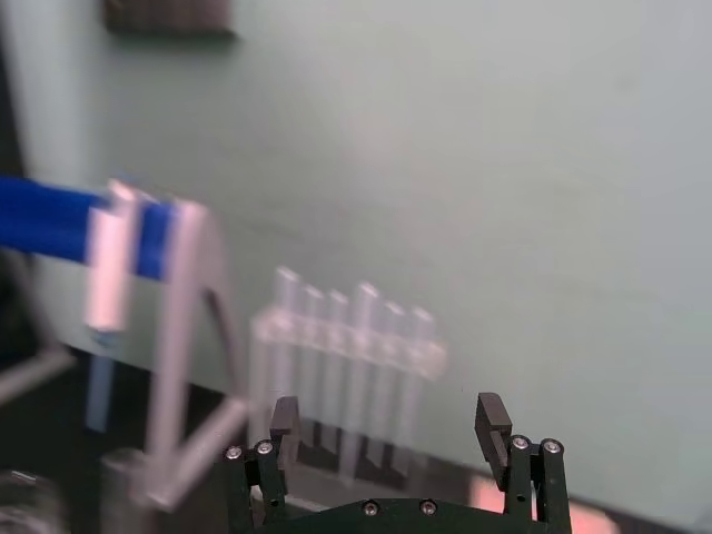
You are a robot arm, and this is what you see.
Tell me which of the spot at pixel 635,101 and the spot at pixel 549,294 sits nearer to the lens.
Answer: Pretty sure it's the spot at pixel 635,101.
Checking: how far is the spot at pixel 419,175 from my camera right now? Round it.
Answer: Looks like 28 inches.
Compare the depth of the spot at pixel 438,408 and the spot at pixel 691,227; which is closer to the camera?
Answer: That's the spot at pixel 691,227.
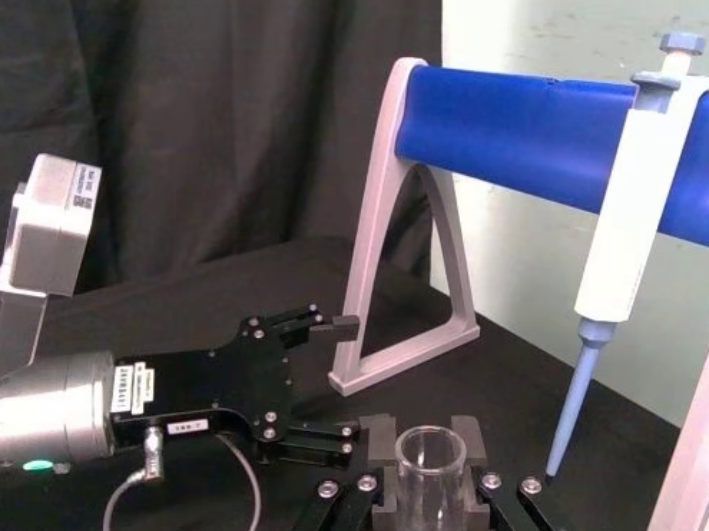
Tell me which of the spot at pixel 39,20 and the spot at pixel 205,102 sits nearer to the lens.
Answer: Pretty sure it's the spot at pixel 39,20.
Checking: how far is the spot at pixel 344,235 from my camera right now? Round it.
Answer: Looks like 34 inches.
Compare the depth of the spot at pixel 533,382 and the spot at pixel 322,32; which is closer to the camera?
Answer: That's the spot at pixel 533,382.
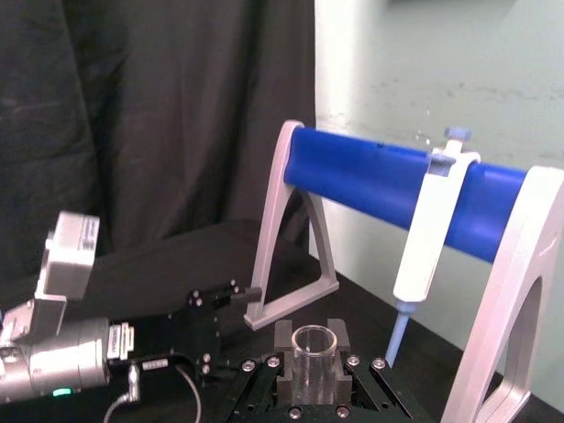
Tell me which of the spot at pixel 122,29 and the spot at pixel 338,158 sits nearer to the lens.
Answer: Pretty sure it's the spot at pixel 338,158.
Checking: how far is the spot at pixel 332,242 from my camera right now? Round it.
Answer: Looks like 45 inches.
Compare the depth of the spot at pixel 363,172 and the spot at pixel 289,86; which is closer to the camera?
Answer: That's the spot at pixel 363,172.
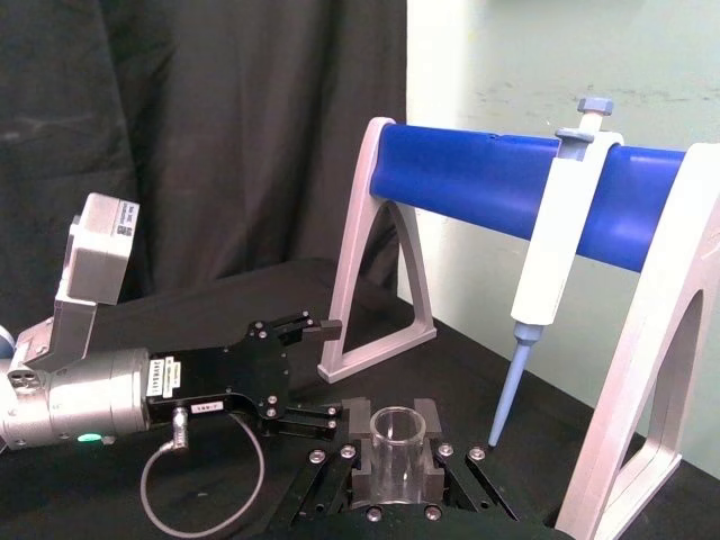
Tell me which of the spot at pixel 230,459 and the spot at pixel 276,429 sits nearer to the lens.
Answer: Pretty sure it's the spot at pixel 276,429.
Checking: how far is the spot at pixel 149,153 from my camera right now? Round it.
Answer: Looks like 27 inches.
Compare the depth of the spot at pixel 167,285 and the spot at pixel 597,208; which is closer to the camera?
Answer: That's the spot at pixel 597,208.
